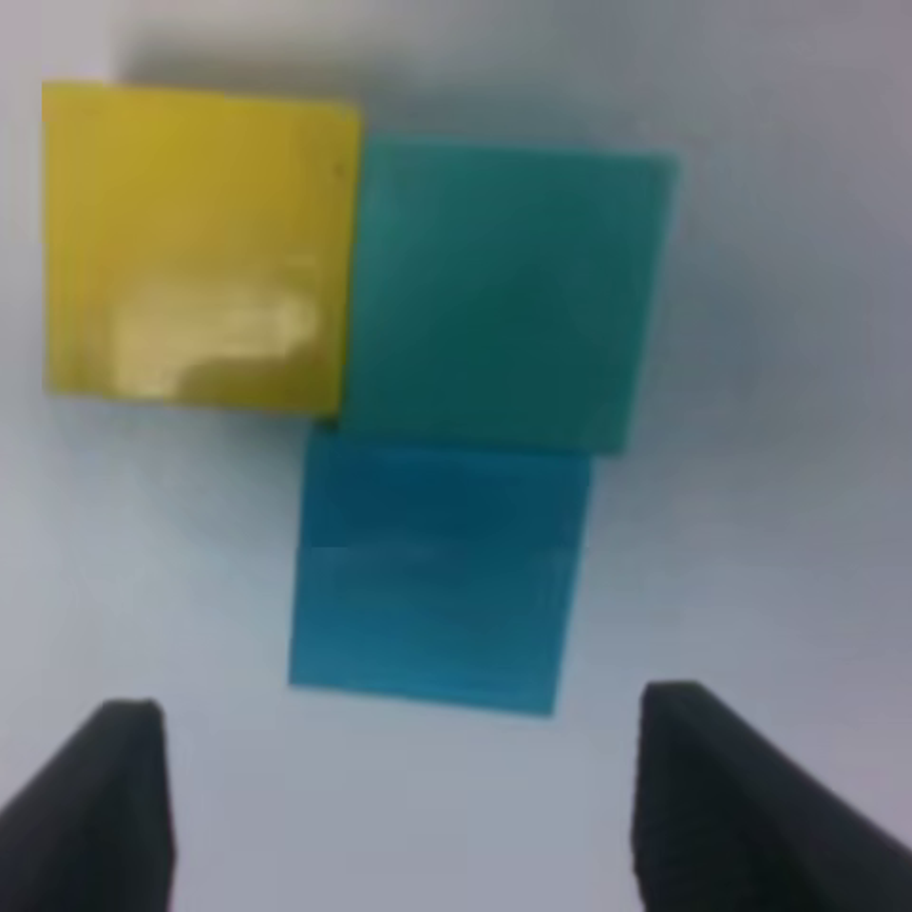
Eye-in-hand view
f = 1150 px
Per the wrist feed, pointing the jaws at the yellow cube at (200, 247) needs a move up.
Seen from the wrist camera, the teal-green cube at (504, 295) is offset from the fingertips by 1.9 cm to the right.
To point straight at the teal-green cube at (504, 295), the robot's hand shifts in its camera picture up.
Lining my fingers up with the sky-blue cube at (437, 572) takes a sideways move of 1.1 cm to the right.
